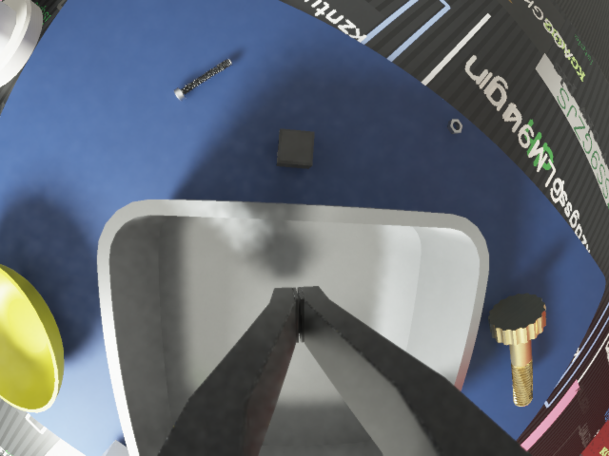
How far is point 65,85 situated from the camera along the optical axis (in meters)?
0.164

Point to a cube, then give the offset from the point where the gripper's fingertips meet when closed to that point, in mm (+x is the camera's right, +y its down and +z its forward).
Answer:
[295, 148], offset (-1, -83, 24)

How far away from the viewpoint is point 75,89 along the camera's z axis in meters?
0.166

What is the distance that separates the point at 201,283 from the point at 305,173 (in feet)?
0.315

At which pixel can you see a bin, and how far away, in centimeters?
(233,272), 18.8 centimeters

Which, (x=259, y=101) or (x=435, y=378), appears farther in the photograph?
(x=259, y=101)

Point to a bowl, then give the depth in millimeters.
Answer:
[9,335], 169 millimeters

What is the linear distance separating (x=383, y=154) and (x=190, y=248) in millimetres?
137

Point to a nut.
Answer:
(457, 124)

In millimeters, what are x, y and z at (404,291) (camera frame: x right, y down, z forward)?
(69, 43, 201)

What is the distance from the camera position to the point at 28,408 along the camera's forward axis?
0.142m

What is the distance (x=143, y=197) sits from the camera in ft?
0.590

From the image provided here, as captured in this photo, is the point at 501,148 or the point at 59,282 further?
the point at 501,148

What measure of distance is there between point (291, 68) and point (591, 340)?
1.432 ft

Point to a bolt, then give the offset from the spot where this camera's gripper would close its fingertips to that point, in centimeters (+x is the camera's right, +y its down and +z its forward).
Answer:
(202, 79), offset (-5.9, -13.2, 2.7)

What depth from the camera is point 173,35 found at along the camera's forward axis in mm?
172

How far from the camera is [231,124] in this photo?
18.3cm

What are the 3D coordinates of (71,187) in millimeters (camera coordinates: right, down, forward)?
(-162, -29, 173)

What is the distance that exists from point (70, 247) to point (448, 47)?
321 mm

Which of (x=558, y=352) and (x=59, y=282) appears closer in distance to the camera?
(x=59, y=282)

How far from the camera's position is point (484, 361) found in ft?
0.724

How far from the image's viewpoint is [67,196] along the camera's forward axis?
0.173 meters
